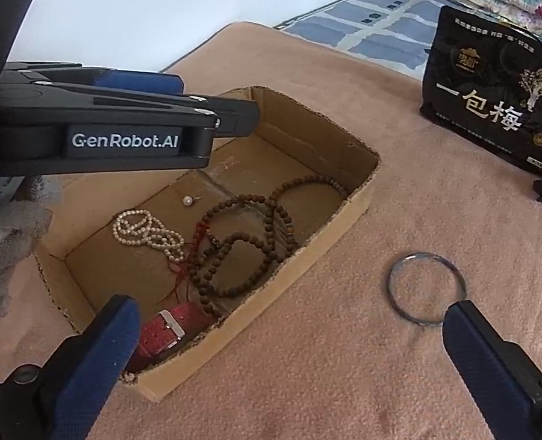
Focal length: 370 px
<question>what is distance of the loose pearl at 188,200 to the camera
(in mm)</question>
<answer>roughly 339 millimetres</answer>
<question>Which is closer: the black printed bag at 524,110, the pink-strapped watch at 167,329?</question>
<answer>the pink-strapped watch</answer>
<question>Can you tell how far point 323,47 is from the camera, in mm?</question>
<answer>roughly 537 millimetres</answer>
<question>How far does the loose pearl at 188,200 sit from the black printed bag at 524,110, in mm?</question>
<answer>roughly 374 millimetres</answer>
<question>Distance, the pink-strapped watch at 167,329 to point 517,223, in mm?</question>
<answer>roughly 340 millimetres</answer>
